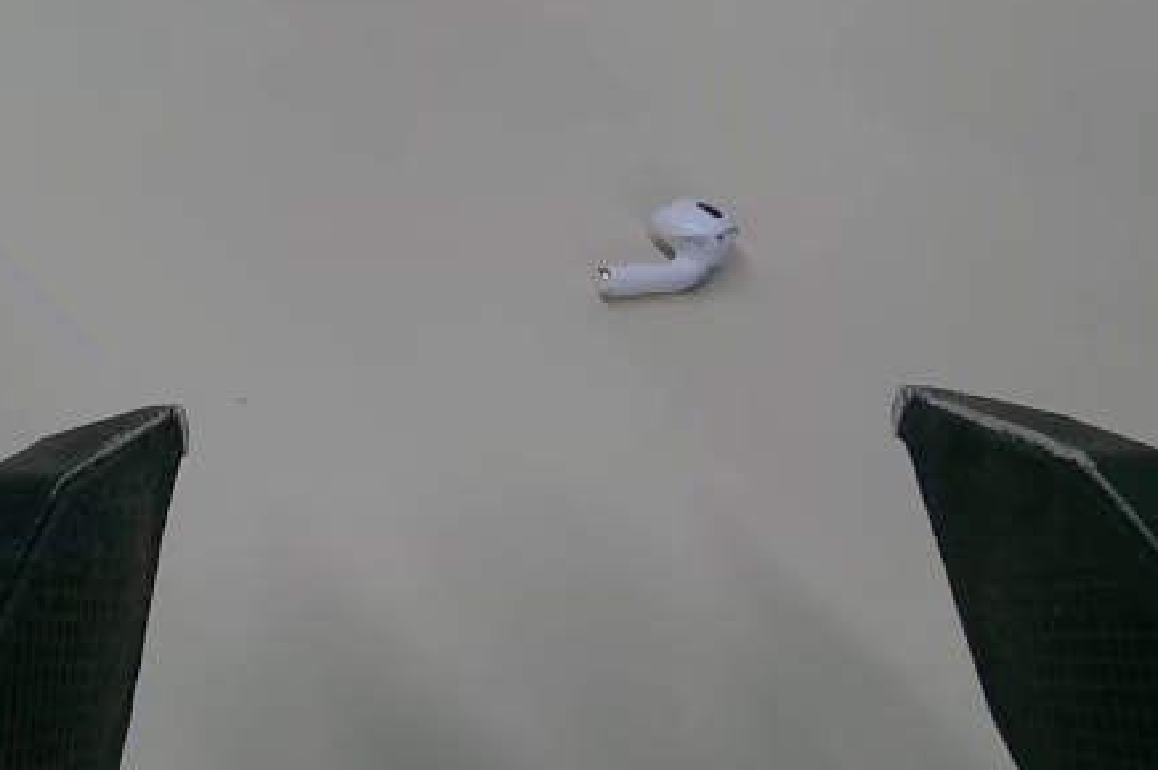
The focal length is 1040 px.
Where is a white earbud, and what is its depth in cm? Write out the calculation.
Position in the image: (691, 229)
Edge pixels: (633, 297), (715, 210)
Apparent size = sqrt((715 - 633)^2 + (297 - 210)^2) = 120 px
Real size ≈ 2.4 cm
Depth = focal length * real size / apparent size = 1040 * 2.4 / 120 = 20.8 cm
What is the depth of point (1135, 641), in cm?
6.8
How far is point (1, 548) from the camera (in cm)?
6.8
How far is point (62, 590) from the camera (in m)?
0.072
